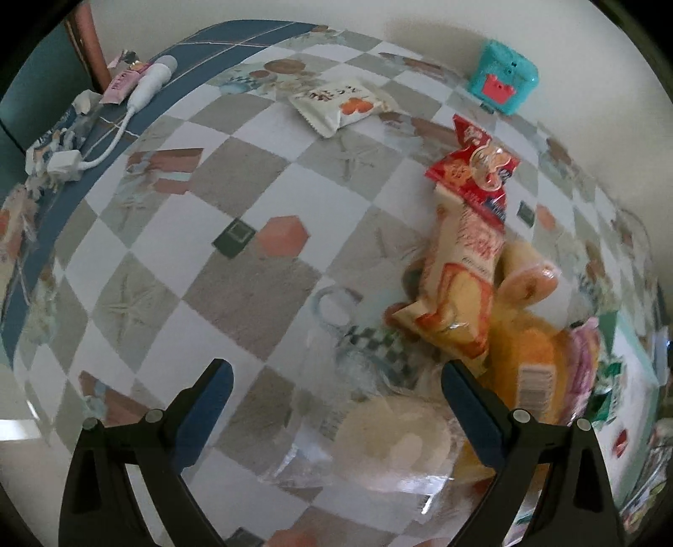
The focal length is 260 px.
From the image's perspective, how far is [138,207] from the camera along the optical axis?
15.2 centimetres

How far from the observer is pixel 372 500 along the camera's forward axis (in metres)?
0.115

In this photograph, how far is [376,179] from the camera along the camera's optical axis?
17.2 cm

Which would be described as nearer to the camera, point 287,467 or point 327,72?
point 287,467

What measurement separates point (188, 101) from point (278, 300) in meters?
0.248

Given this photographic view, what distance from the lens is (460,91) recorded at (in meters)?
0.233

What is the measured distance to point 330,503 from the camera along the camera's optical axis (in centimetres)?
11.3

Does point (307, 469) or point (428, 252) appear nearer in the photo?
point (307, 469)

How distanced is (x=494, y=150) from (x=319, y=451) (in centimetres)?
22.6

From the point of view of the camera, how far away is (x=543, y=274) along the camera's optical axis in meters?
0.125

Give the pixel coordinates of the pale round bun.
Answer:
(391, 438)

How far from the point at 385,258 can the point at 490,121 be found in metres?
0.246

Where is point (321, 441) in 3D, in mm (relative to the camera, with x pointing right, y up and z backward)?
(-8, -84, -124)

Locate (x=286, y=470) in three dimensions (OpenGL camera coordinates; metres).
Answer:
(-0.028, -0.102, -0.117)

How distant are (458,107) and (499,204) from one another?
0.156 m

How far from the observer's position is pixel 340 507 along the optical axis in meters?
0.112

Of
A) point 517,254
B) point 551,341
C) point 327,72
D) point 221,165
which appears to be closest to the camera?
point 551,341

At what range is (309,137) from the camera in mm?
179
